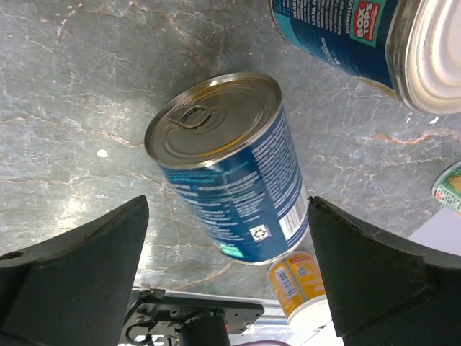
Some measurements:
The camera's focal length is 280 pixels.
If a laser dot intended for the silver-topped cylindrical can at (220,142) fell on the blue-labelled metal can at (399,45), would the dot be off to the left or right of where it should be? Format: JSON
Answer:
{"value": "right"}
Which way, right or left, would I slide the gripper in a photo edit to move it away from the small orange can at (295,277)? Format: JSON
Answer:
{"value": "left"}
To make the blue-labelled metal can at (399,45) as far from the camera as the silver-topped cylindrical can at (220,142), which way would the blue-labelled metal can at (399,45) need to move, toward the camera or away from the camera? Format: JSON
Answer:
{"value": "away from the camera"}
To crop this photo so the small orange can at (295,277) stays in but the silver-topped cylindrical can at (220,142) is cut off, which side should I trim from, right or left? Format: JSON
Answer:
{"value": "left"}
